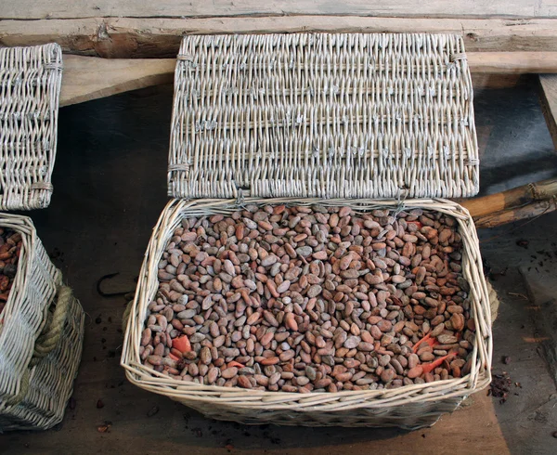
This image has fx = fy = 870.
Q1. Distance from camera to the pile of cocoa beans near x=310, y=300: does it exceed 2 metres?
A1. No.

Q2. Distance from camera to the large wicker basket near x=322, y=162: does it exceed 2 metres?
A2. No.

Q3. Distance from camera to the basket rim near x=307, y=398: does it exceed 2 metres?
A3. No.

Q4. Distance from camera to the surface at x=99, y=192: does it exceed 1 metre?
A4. Yes.

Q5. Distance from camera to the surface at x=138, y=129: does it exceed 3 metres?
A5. No.

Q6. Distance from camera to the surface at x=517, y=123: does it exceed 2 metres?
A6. No.

